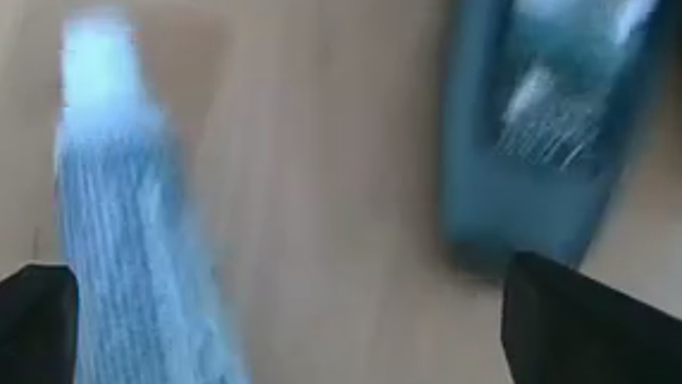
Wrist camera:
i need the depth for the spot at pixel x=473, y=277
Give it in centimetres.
17.4 centimetres
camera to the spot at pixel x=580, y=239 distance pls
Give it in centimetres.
16.3 centimetres
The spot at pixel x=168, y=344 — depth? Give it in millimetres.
141 millimetres
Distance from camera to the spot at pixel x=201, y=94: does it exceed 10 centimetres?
Yep
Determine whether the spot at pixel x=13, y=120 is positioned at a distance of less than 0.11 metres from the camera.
Nope
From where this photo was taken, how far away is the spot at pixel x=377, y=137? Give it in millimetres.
181 millimetres
